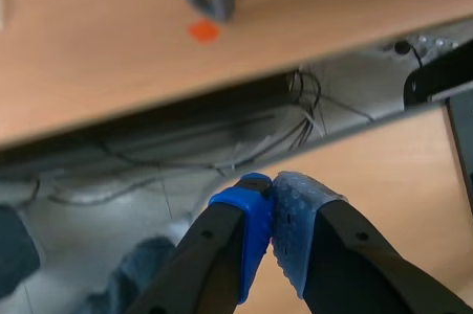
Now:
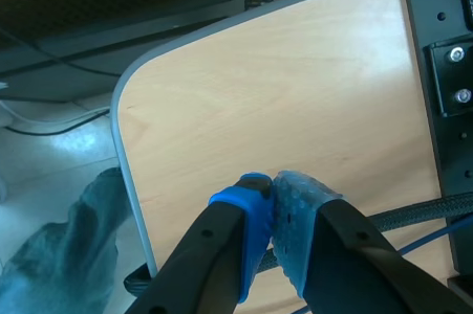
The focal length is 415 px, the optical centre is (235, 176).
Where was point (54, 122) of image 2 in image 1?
[94, 192]
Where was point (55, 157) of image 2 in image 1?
[93, 225]
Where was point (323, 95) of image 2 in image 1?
[381, 215]
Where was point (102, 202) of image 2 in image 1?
[142, 274]
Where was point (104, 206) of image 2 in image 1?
[144, 278]
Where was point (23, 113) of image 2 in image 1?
[66, 184]
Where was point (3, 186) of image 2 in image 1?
[43, 253]
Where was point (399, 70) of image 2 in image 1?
[449, 192]
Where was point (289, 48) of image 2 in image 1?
[350, 174]
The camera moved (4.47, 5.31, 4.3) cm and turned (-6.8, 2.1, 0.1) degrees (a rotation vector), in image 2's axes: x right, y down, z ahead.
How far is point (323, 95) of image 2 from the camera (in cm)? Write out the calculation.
In image 1: (381, 215)
Lens distortion: small
Without the rotation = (381, 215) rotated by (6.8, -2.1, -0.1) degrees = (364, 165)
Parallax in y = 165 - 95 = 70 px
Pixels from centre = 165 - 176 = -11 px
Depth = (focal length × move down - pixels from centre × move ahead) / parallax = (415 × 5.31 - (-11) × 4.3) / 70 = (2203.65 - (-47.3)) / 70 = 2250.95 / 70 = 32.2 cm
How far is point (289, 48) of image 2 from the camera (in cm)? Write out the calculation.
In image 1: (350, 174)
Lens distortion: small
Without the rotation = (350, 174) rotated by (6.8, -2.1, -0.1) degrees = (335, 125)
Parallax in y = 125 - 48 = 77 px
Pixels from centre = 125 - 176 = -51 px
Depth = (focal length × move down - pixels from centre × move ahead) / parallax = (415 × 5.31 - (-51) × 4.3) / 77 = (2203.65 - (-219.3)) / 77 = 2422.95 / 77 = 31.5 cm
